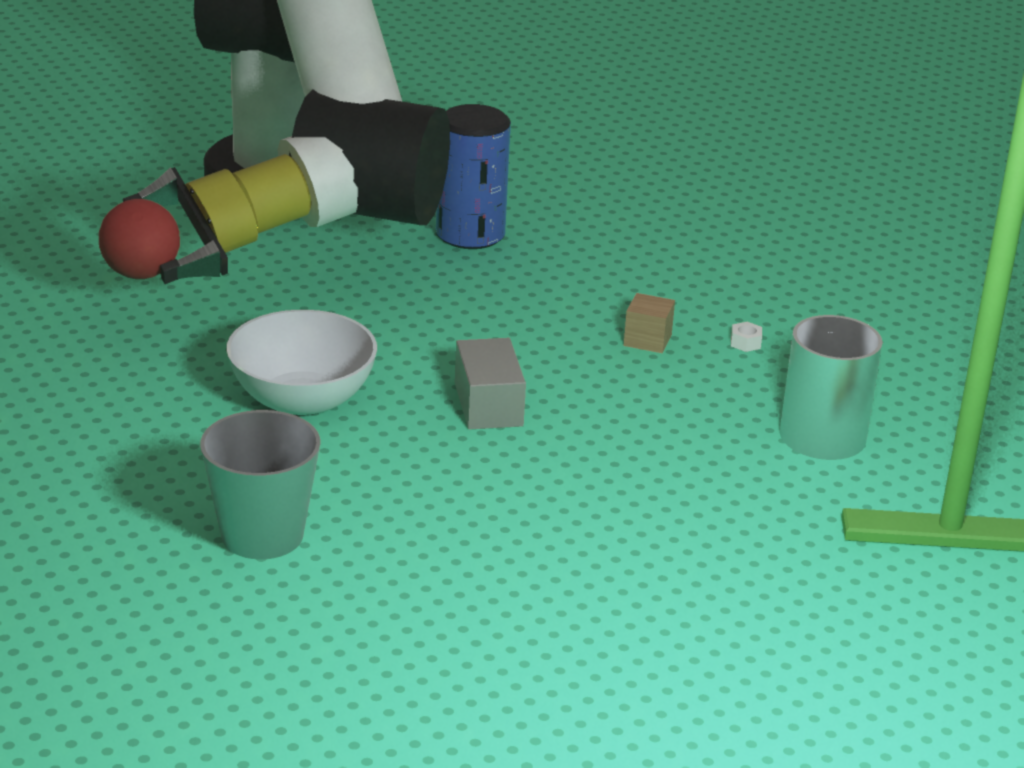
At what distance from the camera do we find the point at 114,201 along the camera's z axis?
77.70 inches

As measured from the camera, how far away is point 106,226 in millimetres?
1692

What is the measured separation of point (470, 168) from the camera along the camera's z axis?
1875 millimetres

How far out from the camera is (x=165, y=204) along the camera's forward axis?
1756 millimetres

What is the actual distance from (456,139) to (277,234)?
0.200 m

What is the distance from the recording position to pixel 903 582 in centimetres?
150.8

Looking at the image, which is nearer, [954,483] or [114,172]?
[954,483]

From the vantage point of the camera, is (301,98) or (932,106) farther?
(932,106)

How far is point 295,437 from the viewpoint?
59.55 inches

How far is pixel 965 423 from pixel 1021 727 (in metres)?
0.236

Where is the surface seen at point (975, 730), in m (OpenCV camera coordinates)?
(0.309, 0.231, 1.371)

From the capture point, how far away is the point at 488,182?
1.886 m

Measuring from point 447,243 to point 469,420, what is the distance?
32.0 cm

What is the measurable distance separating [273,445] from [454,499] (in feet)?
0.486

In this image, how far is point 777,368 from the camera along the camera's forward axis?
1763mm

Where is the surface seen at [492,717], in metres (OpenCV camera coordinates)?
(-0.013, 0.221, 1.360)

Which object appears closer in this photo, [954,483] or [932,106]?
[954,483]

